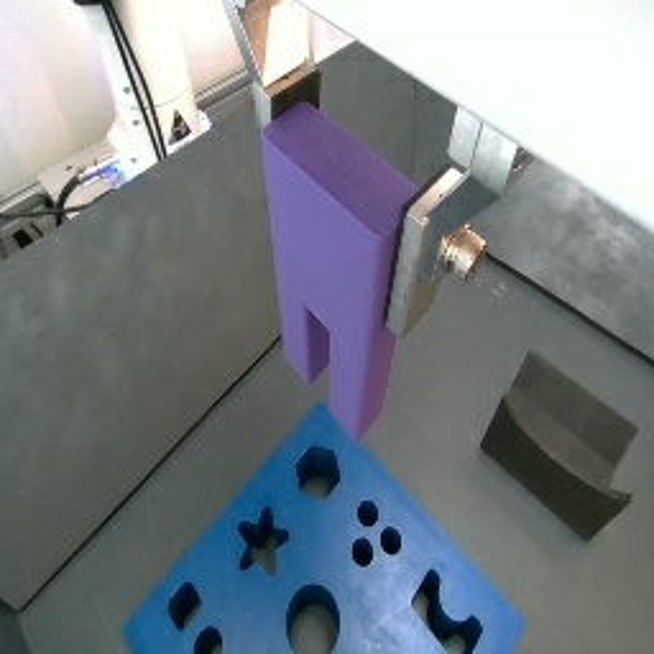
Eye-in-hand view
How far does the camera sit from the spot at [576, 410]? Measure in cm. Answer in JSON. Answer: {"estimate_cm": 44.4}
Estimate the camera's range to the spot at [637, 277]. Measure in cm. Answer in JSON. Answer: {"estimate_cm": 50.8}
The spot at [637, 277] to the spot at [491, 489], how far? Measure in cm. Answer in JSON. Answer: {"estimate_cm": 29.9}
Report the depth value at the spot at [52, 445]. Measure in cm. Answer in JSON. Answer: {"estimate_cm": 37.8}
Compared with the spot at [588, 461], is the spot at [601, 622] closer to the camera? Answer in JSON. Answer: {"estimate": true}
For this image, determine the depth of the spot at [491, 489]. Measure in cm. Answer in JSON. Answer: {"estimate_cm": 42.2}
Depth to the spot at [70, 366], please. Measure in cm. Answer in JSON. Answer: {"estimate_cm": 38.7}
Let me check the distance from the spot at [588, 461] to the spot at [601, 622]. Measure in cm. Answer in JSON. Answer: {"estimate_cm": 12.2}
